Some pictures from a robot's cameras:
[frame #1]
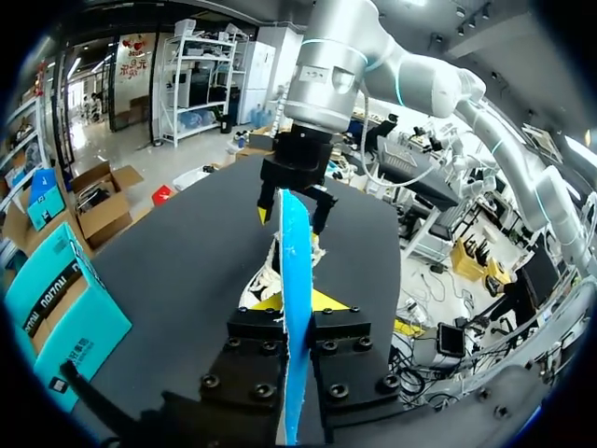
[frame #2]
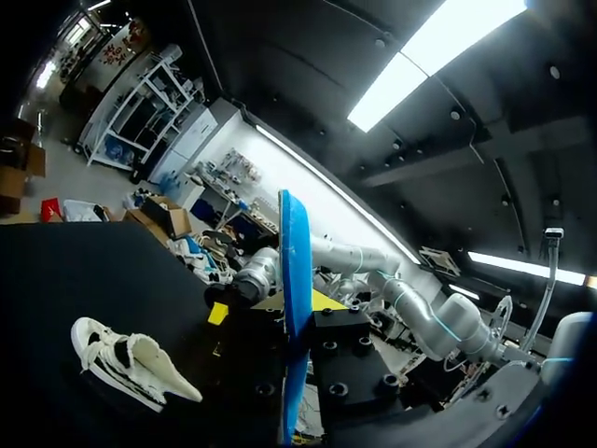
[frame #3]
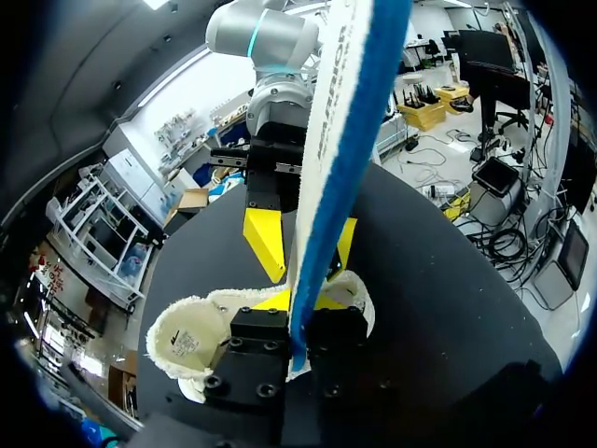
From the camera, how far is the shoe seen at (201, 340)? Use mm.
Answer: The shoe seen at (201, 340) sits about 135 millimeters away.
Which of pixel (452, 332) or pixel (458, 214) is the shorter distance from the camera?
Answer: It's pixel (452, 332).
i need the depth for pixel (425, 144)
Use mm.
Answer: I'd say 1459 millimeters.
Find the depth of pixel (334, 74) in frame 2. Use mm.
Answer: Depth: 2470 millimeters.
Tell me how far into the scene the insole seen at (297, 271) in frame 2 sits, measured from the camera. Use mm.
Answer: Maybe 83 millimeters.
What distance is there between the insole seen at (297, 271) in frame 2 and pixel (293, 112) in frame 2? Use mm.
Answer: Roughly 5009 millimeters.
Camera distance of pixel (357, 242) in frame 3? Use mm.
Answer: Around 244 millimeters.
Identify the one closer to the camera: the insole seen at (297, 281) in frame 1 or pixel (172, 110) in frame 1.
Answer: The insole seen at (297, 281) in frame 1 is closest.
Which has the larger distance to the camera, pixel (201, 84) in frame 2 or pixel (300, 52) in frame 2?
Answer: The farther one is pixel (201, 84) in frame 2.
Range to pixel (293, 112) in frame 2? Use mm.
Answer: It's about 4339 millimeters away.
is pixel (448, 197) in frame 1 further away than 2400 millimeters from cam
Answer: no
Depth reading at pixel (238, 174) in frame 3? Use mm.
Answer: Close to 1132 millimeters.
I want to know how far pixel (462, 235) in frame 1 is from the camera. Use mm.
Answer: Its depth is about 1807 millimeters.
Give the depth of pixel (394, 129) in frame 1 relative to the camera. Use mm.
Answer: About 3650 millimeters.
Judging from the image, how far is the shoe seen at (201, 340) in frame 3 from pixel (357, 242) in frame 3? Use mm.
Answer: Roughly 210 millimeters.
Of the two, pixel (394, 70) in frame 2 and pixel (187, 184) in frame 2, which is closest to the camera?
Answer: I'd say pixel (394, 70) in frame 2.
